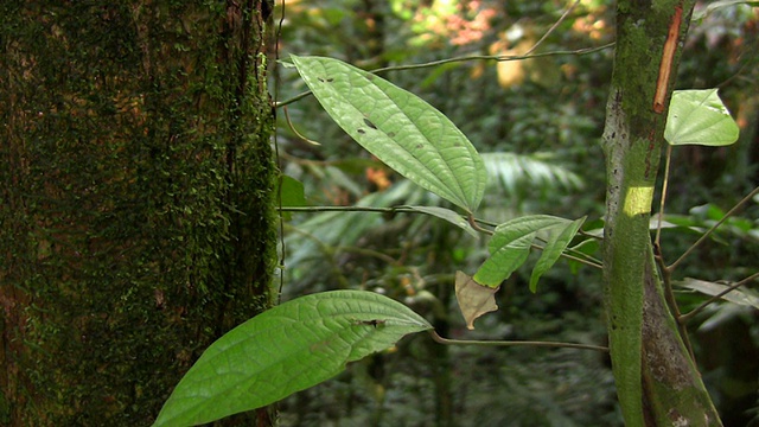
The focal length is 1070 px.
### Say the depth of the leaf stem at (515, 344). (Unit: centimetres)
57.2 centimetres.

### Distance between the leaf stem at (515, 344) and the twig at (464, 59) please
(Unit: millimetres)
184 millimetres.

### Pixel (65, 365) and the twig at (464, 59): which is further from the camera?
The twig at (464, 59).

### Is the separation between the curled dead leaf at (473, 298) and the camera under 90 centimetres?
Yes.

